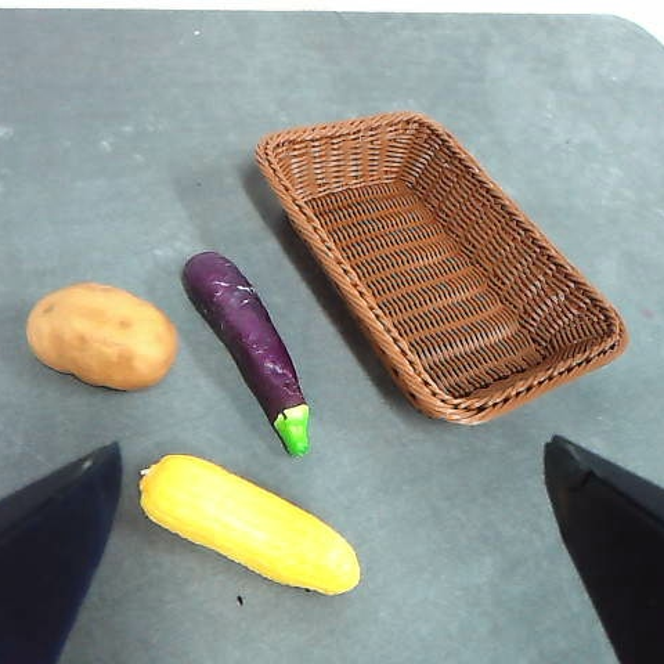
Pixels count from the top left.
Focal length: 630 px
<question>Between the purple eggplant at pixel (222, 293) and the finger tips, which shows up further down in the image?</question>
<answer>The finger tips.</answer>
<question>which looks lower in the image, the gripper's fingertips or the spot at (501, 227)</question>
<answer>The gripper's fingertips.</answer>
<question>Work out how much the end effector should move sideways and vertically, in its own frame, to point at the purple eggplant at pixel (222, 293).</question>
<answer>8.0cm to the left / 5.7cm down.</answer>
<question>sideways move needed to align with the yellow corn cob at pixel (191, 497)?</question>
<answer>7.9cm to the left.</answer>
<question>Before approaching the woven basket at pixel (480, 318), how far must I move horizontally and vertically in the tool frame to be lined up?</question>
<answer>12.2cm to the right / 10.3cm down.</answer>
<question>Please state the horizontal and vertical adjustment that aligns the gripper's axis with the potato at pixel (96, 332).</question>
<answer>14.4cm to the left / 6.1cm down.</answer>
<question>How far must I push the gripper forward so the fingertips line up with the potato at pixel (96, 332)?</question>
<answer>Approx. 24.1cm.</answer>
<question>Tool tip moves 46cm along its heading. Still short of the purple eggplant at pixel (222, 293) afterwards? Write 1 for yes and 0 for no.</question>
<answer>0</answer>
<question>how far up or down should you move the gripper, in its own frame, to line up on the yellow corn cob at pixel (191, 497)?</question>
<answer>13.3cm down.</answer>
